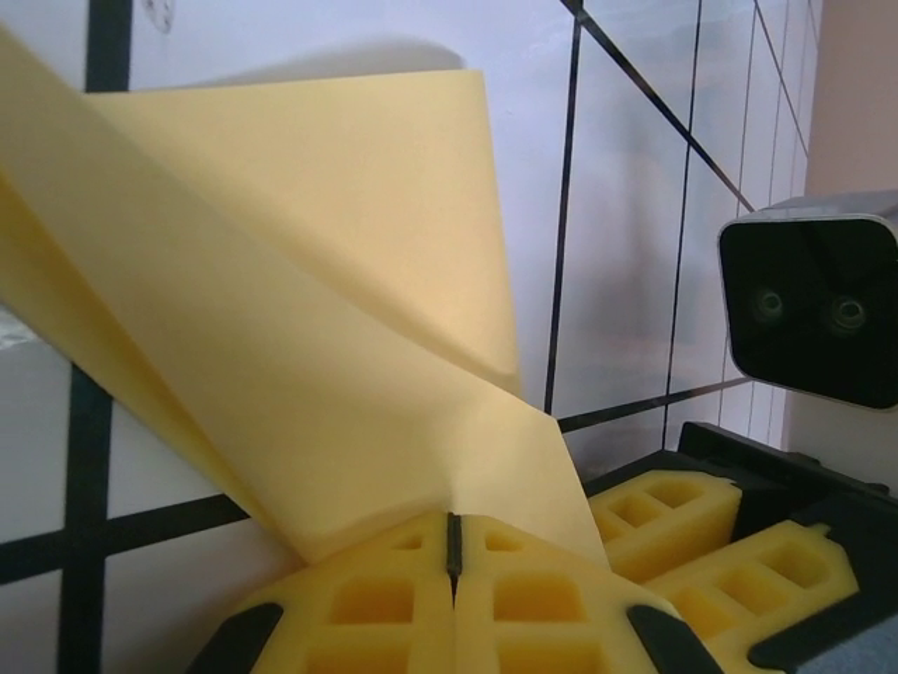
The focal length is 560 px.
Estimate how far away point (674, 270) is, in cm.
20.7
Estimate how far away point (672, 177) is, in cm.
19.7
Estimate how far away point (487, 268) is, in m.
0.10
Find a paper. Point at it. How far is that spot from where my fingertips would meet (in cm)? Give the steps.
Where the fingertips would meet: at (454, 542), depth ≈ 9.4 cm
Paper: at (282, 249), depth ≈ 7.0 cm
Forward = object depth - fingertip depth = 7.0 - 9.4 = -2.4 cm
Right of the fingertips ≈ -2.2 cm
Down from the fingertips ≈ -4.6 cm
Straight-line distance = √(forward² + right² + down²) = √((-2.4)² + (-2.2)² + (-4.6)²) = 5.6 cm
